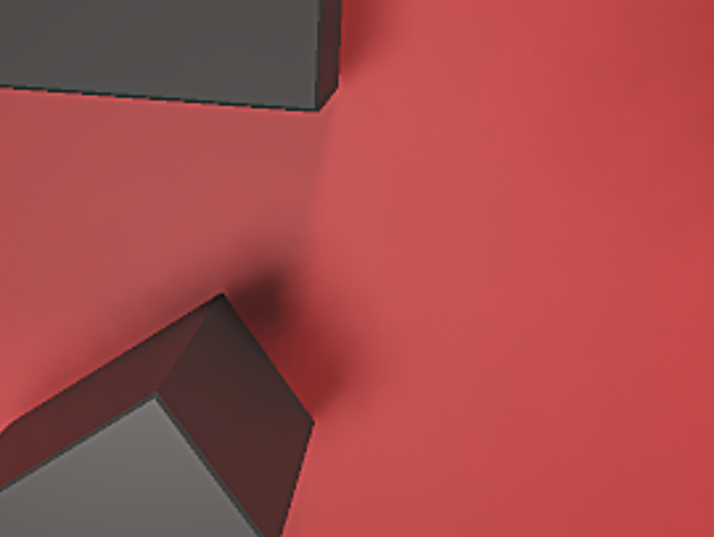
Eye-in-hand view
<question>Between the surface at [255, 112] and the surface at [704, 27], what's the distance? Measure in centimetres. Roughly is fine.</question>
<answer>10</answer>
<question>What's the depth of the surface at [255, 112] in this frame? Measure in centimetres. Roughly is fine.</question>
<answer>27</answer>
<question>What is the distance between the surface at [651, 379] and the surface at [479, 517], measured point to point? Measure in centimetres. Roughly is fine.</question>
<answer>5</answer>
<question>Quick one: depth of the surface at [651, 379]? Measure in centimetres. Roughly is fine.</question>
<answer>28</answer>
